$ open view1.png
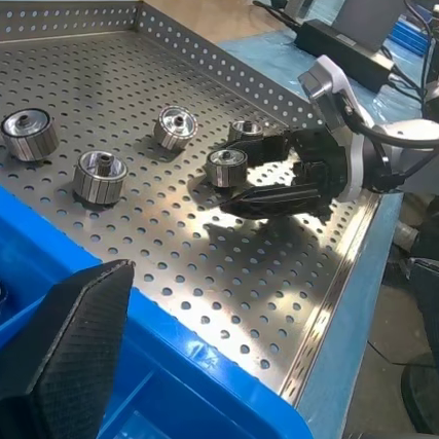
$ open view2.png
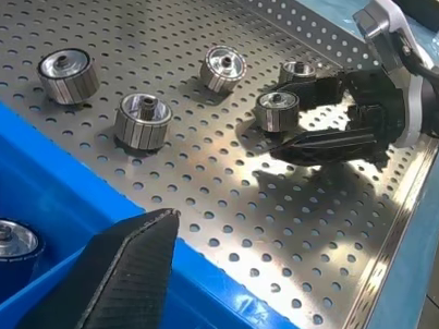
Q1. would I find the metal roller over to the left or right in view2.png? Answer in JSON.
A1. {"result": "left"}

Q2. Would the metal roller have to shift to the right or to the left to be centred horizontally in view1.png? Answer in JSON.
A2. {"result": "right"}

